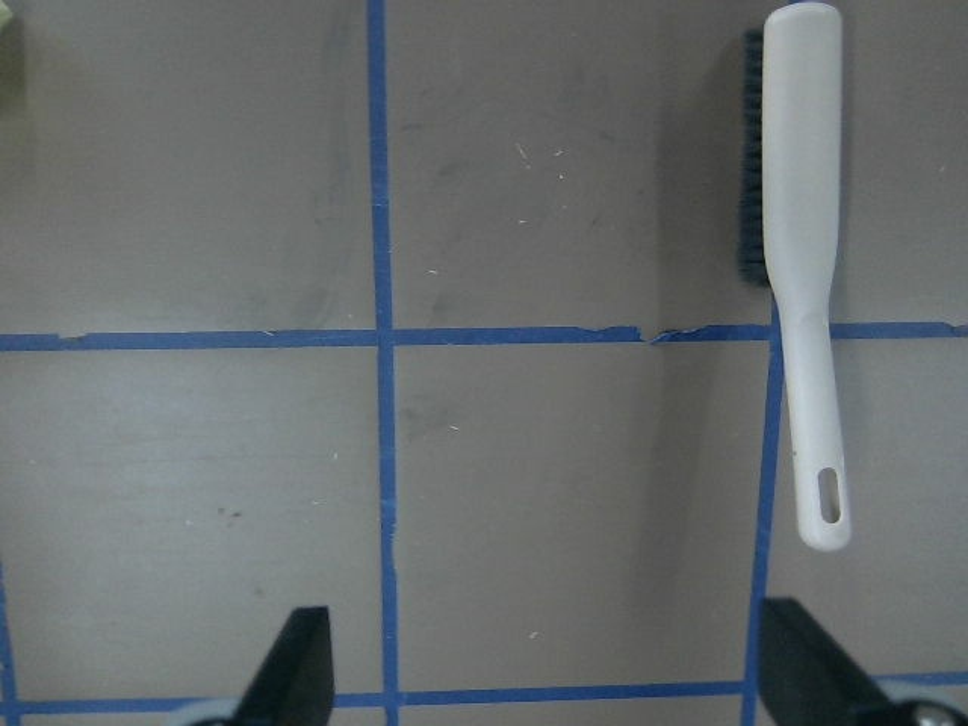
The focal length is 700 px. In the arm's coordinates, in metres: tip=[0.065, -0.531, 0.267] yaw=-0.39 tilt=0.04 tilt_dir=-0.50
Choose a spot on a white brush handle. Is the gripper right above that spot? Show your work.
White brush handle: pixel (802, 34)
Going straight down, the gripper lands at: (491, 413)
Gap right in the picture ~ 0.154 m
Gap up in the picture ~ 0.195 m
Picture right, in the arm's axes = (cos(yaw), sin(yaw)) = (cos(-0.39), sin(-0.39)) = (0.925, -0.380)
Picture up, in the arm's axes = (-sin(yaw), cos(yaw)) = (0.380, 0.925)
Move = gap right * picture right + gap up * picture up = 0.154 * (0.925, -0.380) + 0.195 * (0.380, 0.925) = (0.217, 0.122) m
New position = tip + move = (0.065, -0.531) + (0.217, 0.122) = (0.282, -0.409) m
Distance to move = sqrt(0.217**2 + 0.122**2) = 0.249 m
Lined up (within 0.02 m)? 0.249 >= 0.02, so no
